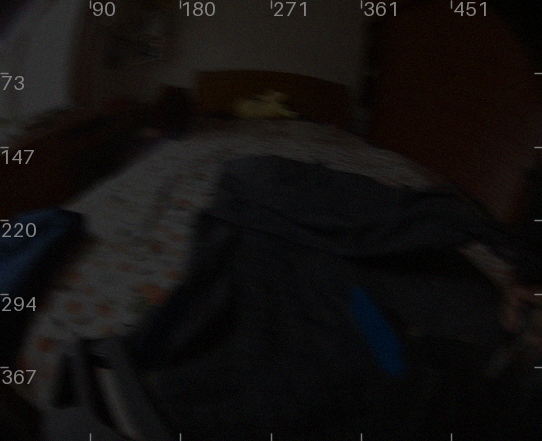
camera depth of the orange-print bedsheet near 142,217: 0.355 meters.
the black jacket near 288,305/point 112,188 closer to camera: The black jacket near 288,305.
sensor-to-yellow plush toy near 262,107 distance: 1.510 meters.
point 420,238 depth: 0.221 meters.
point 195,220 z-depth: 0.350 meters.
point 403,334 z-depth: 0.062 meters.
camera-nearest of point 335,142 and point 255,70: Point 335,142.
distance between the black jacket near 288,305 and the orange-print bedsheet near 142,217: 0.321 meters.
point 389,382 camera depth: 0.126 meters.
